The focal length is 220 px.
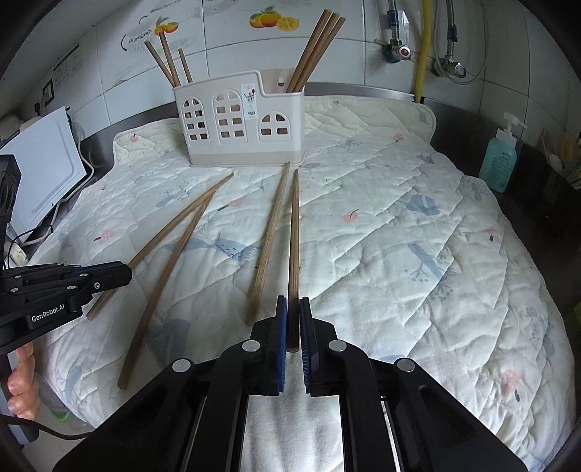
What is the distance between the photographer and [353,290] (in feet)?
0.505

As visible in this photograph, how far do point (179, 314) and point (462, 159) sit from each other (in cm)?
60.5

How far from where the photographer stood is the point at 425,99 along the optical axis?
1.118 ft

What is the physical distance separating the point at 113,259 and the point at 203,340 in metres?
0.154

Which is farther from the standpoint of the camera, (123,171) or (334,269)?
(123,171)

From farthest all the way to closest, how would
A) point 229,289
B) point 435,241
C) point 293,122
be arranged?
point 293,122
point 435,241
point 229,289

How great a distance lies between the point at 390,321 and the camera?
0.438ft

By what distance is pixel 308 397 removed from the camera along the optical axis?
10.3 centimetres

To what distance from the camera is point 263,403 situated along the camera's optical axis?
101 mm

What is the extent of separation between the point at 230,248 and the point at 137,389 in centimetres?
14.1

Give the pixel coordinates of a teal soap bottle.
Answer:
(499,160)

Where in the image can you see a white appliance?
(44, 171)

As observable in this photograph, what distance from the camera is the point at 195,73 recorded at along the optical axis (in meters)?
0.351

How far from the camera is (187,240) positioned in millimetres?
203

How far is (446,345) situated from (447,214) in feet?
0.535

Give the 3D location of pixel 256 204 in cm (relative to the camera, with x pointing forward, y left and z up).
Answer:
(23.6, 3.6, 4.5)

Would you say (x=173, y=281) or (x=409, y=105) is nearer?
(x=173, y=281)

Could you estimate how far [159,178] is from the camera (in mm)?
316

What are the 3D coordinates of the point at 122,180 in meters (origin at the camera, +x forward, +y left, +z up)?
(0.343, 0.336, 0.134)

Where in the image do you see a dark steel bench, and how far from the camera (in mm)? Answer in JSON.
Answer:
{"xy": [472, 160], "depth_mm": 389}
